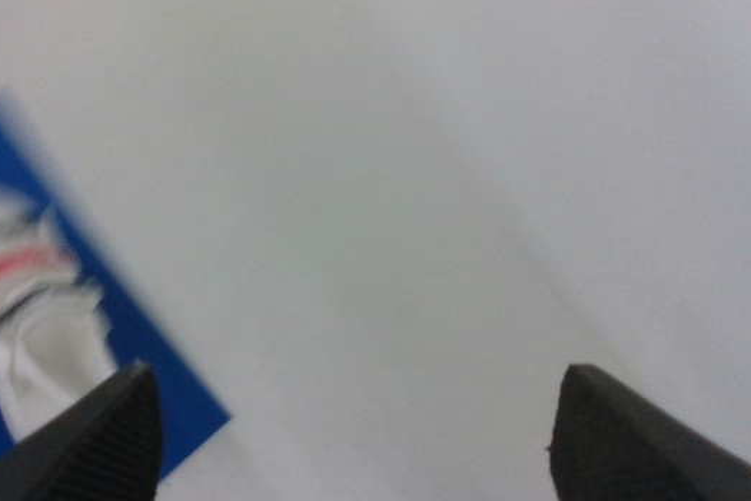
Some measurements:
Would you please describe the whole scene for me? The photo shows a mostly plain, pale grey-white surface, somewhat blurry. At the left edge is part of a flat blue item with a white, red and dark design on it. Two dark gripper fingers reach in from the bottom corners.
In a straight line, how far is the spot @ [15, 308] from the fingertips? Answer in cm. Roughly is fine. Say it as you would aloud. Twenty-three centimetres.
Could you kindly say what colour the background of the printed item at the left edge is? Blue
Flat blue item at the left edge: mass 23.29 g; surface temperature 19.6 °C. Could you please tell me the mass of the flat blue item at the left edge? The mass of the flat blue item is 23.29 g.
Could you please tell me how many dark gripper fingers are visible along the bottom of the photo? Two
